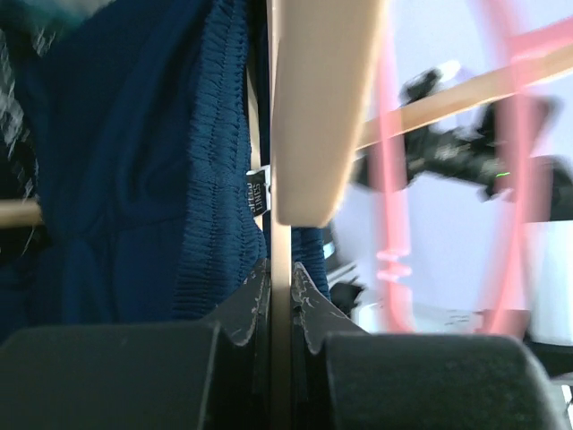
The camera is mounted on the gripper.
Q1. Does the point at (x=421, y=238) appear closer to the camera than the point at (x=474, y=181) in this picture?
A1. No

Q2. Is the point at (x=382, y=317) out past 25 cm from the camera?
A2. Yes

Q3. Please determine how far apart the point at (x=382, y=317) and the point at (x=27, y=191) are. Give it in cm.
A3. 54.3 cm

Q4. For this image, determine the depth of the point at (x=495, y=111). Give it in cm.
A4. 39.8 cm

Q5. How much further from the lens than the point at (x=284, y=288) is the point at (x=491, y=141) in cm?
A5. 30.5 cm

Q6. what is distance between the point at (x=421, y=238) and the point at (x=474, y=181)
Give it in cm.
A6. 46.4 cm

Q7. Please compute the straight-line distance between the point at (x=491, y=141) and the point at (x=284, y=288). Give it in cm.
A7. 40.7 cm

